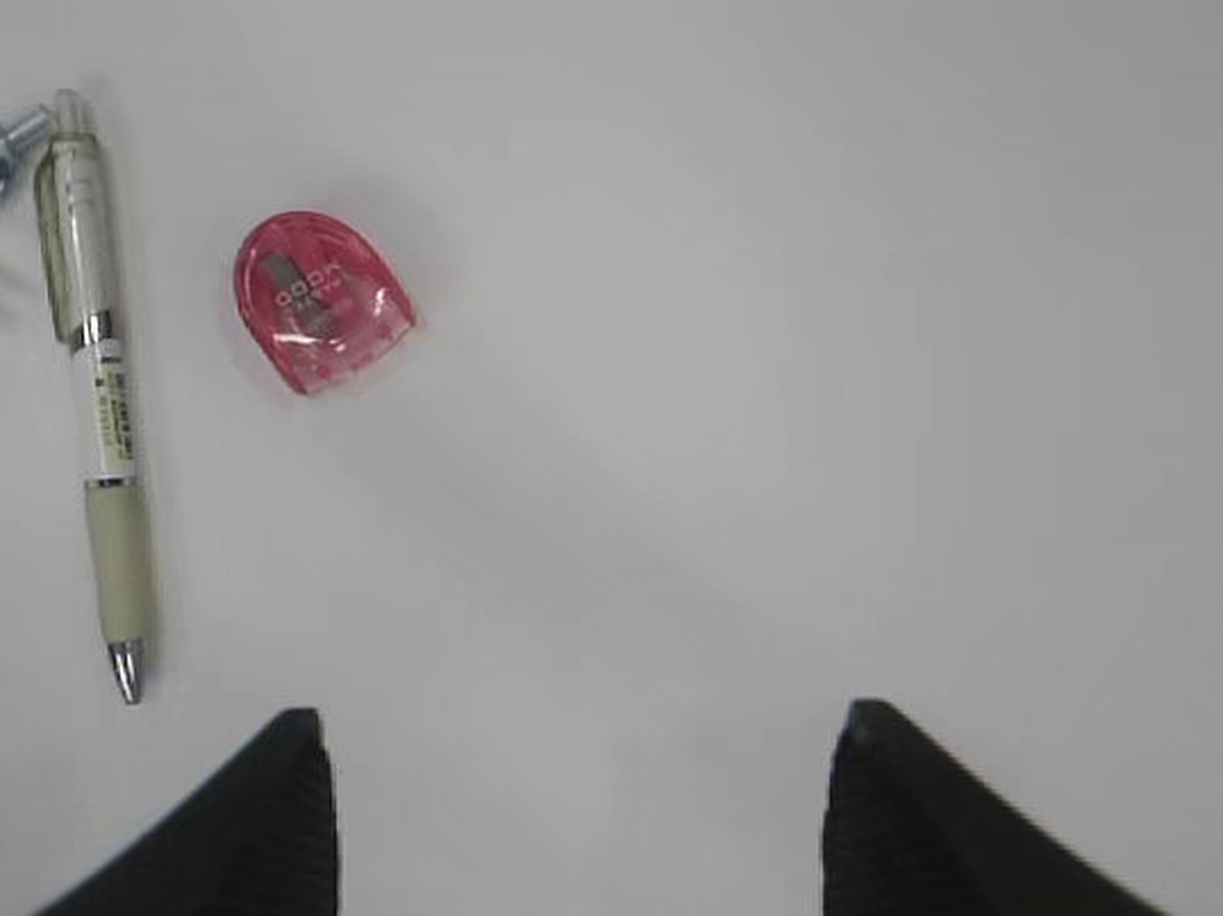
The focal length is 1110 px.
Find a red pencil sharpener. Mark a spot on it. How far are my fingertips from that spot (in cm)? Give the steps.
Where the fingertips would meet: at (578, 735), depth ~ 12.1 cm
Red pencil sharpener: at (323, 305), depth ~ 27.4 cm
Ahead = object depth - fingertip depth = 27.4 - 12.1 = 15.3 cm
Right of the fingertips ~ -6.4 cm
Down from the fingertips ~ -7.4 cm
Total distance = sqrt(ahead**2 + right**2 + down**2) = sqrt(15.3**2 + (-6.4)**2 + (-7.4)**2) = 18.2 cm
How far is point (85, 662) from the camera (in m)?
0.280
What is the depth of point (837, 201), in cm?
30.8
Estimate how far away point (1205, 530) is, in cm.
32.7
